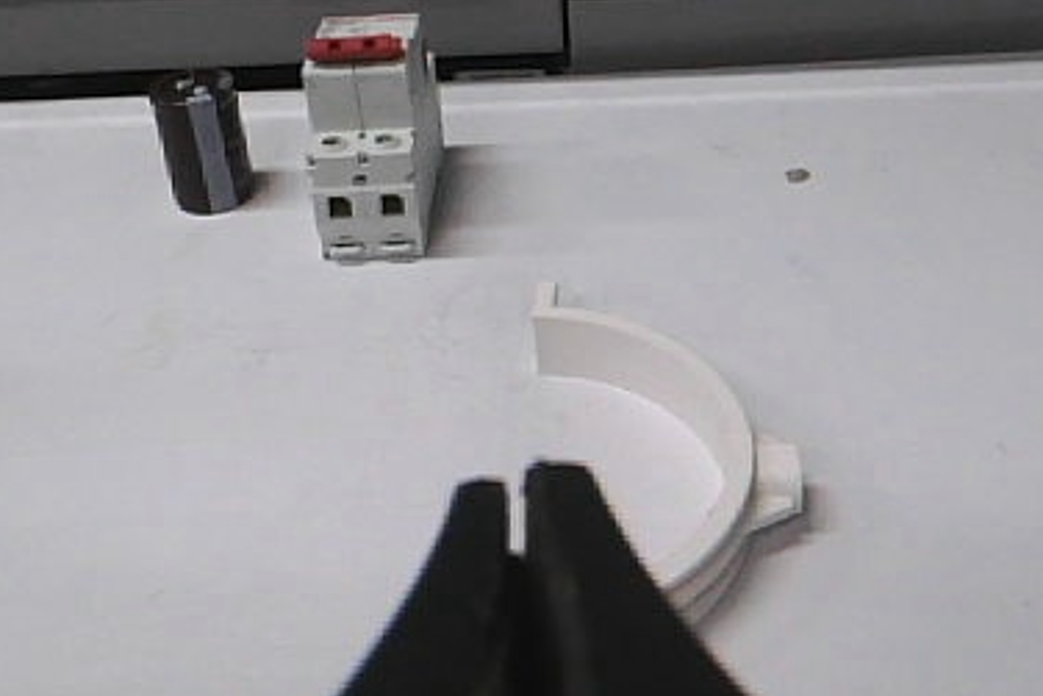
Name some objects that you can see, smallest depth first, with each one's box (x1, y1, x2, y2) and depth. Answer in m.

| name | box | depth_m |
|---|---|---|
| white plastic object | [533, 283, 804, 621] | 0.341 |
| white plastic object | [302, 14, 444, 263] | 0.449 |

